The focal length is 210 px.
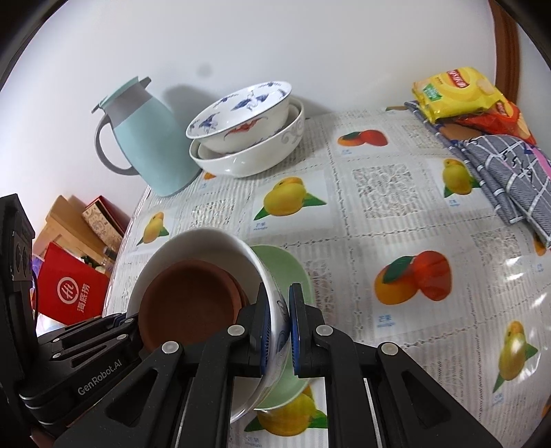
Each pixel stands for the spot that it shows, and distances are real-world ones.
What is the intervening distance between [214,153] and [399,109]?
37.1 cm

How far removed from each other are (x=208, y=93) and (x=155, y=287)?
0.392m

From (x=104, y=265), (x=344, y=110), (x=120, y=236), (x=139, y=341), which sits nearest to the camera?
(x=139, y=341)

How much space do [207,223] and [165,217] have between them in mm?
109

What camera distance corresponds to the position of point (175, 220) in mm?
322

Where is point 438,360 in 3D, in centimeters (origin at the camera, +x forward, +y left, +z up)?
(12.2, -14.0, -11.1)

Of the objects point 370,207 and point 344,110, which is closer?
point 370,207

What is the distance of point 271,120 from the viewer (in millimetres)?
250

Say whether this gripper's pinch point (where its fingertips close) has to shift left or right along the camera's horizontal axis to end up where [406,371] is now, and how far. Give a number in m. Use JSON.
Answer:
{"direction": "right", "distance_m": 0.042}

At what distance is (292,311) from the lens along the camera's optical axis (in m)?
0.095

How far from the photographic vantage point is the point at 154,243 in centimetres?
30.9

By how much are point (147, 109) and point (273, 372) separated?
38.7cm

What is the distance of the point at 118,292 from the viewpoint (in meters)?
0.278

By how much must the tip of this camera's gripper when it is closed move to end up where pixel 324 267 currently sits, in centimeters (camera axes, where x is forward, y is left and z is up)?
(7.7, -4.3, 0.5)

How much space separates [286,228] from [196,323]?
6.07 inches

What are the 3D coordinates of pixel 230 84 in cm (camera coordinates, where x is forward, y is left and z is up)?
(33.0, 9.6, 29.3)

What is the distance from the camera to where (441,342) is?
130mm

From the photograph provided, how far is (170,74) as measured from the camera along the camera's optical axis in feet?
0.952

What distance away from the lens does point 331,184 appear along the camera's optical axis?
0.851ft

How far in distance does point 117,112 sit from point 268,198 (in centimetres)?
29.7

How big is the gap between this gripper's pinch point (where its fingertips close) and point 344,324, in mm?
82

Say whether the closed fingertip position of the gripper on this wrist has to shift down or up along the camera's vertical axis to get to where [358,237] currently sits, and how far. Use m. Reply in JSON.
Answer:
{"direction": "up", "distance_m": 0.034}

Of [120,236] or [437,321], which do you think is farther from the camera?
[120,236]

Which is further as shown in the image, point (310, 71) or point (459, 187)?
point (310, 71)

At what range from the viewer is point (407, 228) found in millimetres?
199

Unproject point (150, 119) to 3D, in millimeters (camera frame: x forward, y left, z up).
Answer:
(267, 215, 192)

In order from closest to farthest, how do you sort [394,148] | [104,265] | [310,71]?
[394,148] < [310,71] < [104,265]
